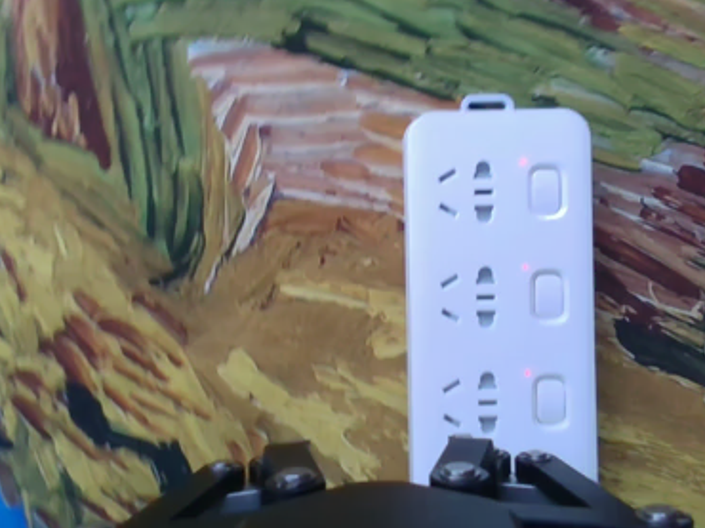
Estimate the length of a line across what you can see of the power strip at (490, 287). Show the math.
Actual span ≈ 7.3 cm
Endpoints: (406, 289), (591, 285)
Span in the image = √((591 − 406)² + (289 − 285)²) = 185 px
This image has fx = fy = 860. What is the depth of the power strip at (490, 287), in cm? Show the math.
Depth = focal length × actual span / span in the image = 860 × 7.3 / 185 = 33.9 cm
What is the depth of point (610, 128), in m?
0.368
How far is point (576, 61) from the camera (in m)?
0.366
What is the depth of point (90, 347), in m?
0.361
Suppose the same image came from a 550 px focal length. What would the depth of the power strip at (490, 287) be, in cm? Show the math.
Depth = focal length × actual span / span in the image = 550 × 7.3 / 185 = 21.7 cm
